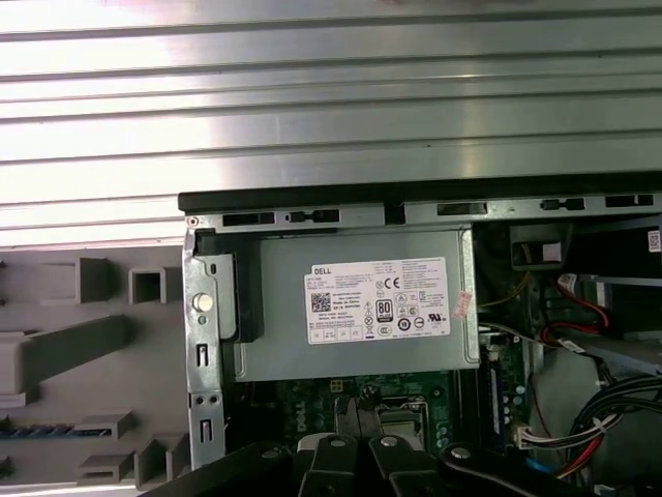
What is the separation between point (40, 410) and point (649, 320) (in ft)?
1.628

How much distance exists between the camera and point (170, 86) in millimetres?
382

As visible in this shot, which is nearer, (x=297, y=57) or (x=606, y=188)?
(x=606, y=188)

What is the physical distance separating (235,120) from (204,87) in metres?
0.043

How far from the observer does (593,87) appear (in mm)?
391

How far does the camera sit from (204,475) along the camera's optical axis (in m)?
0.084

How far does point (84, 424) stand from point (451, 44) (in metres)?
0.479

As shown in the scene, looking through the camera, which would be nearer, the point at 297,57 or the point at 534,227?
the point at 534,227

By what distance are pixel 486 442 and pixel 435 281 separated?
213mm

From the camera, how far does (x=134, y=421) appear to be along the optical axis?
0.366m

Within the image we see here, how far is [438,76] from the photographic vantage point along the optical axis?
1.274 feet

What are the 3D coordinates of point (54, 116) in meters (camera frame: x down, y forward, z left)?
(-0.129, 0.380, 0.258)

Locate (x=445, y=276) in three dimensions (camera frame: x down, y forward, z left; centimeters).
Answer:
(1.3, 22.3, -6.3)

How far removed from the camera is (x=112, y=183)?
1.241 ft

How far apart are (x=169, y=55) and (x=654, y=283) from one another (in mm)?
424

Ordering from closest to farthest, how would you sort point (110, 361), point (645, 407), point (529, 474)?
1. point (529, 474)
2. point (645, 407)
3. point (110, 361)

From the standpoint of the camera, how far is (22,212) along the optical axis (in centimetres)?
37.7

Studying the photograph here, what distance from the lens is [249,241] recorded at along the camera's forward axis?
0.218m

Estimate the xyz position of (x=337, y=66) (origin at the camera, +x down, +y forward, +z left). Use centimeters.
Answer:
(-17.7, 38.6, -0.8)

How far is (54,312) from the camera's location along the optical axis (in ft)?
1.203

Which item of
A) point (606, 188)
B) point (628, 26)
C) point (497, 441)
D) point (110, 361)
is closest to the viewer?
point (606, 188)

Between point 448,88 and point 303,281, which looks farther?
point 448,88

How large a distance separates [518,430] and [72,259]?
1.300ft
